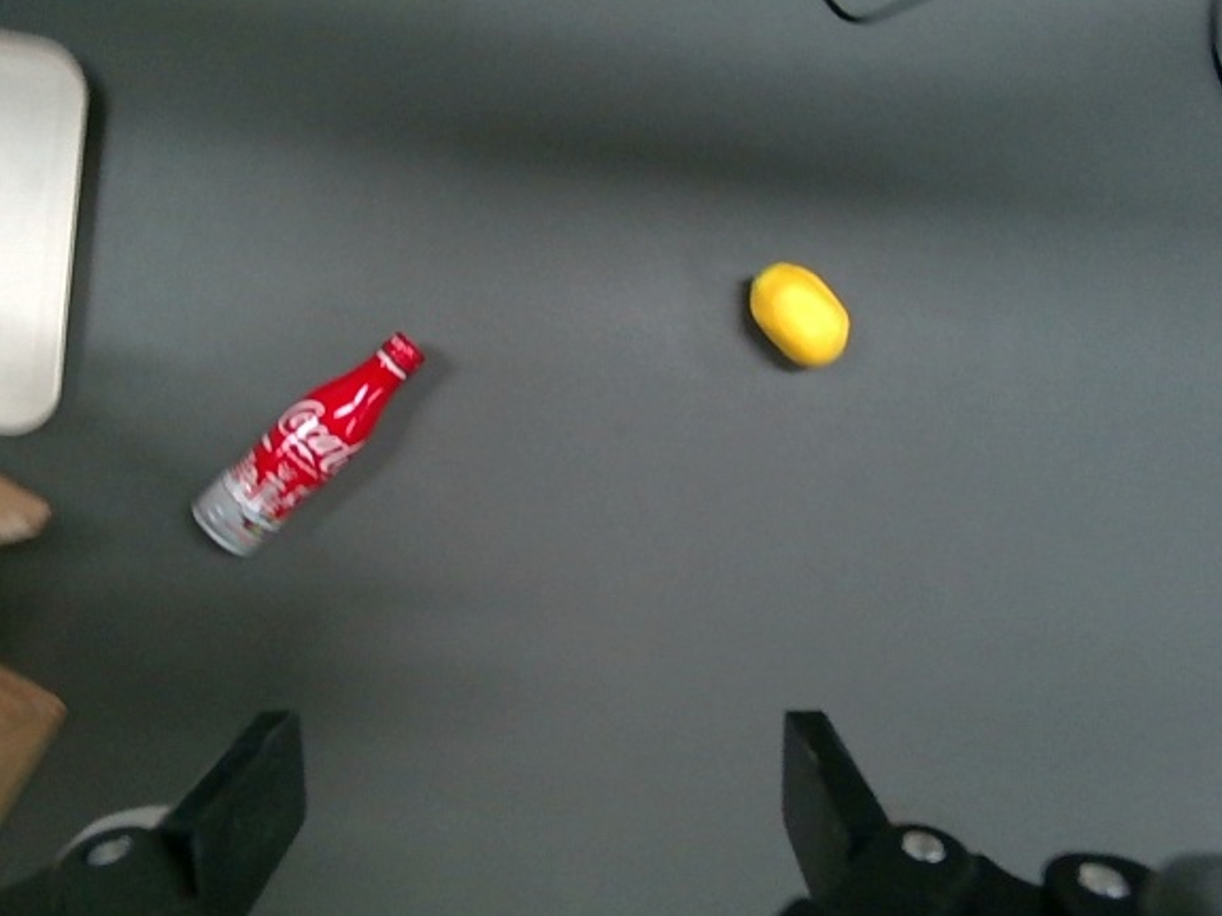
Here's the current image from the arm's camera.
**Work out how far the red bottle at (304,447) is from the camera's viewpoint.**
556 mm.

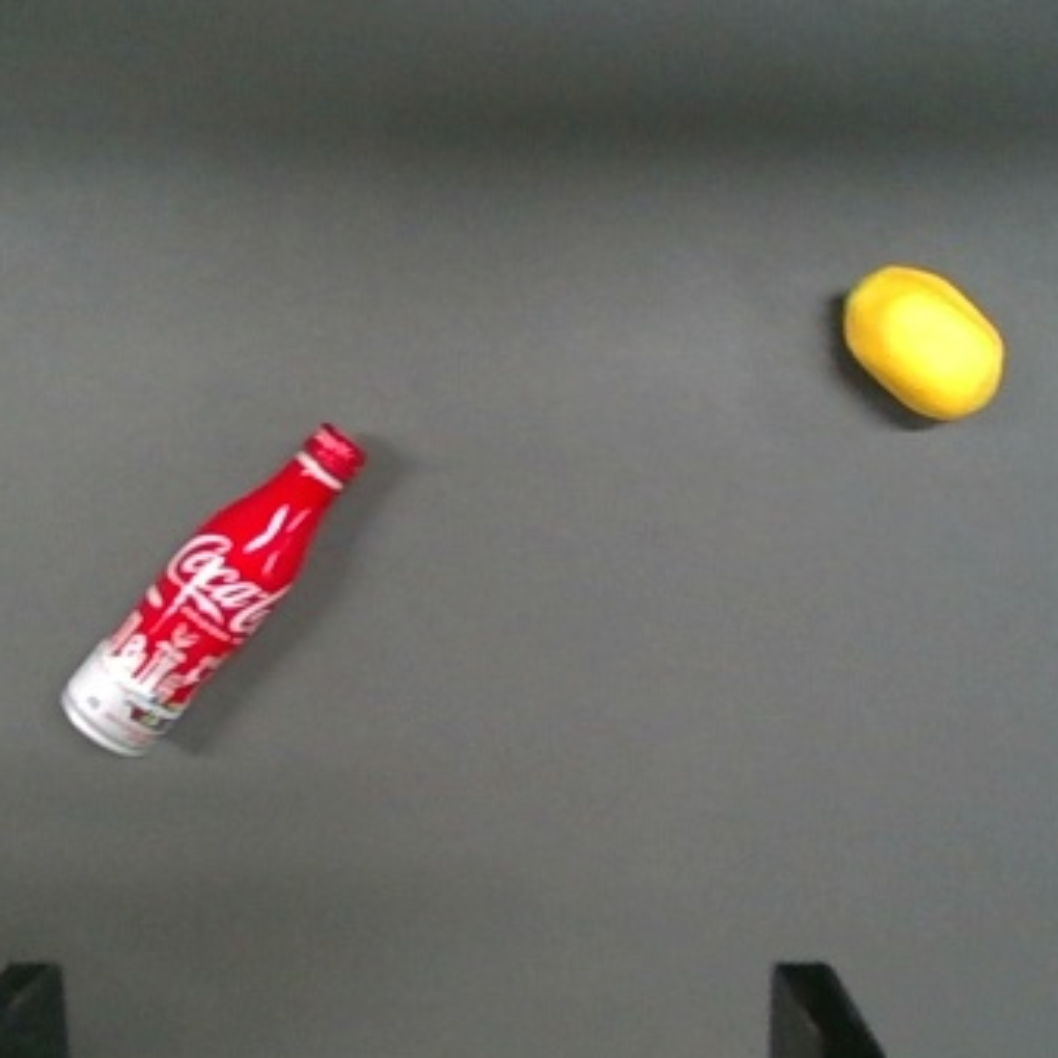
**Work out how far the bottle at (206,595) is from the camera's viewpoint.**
568 mm.

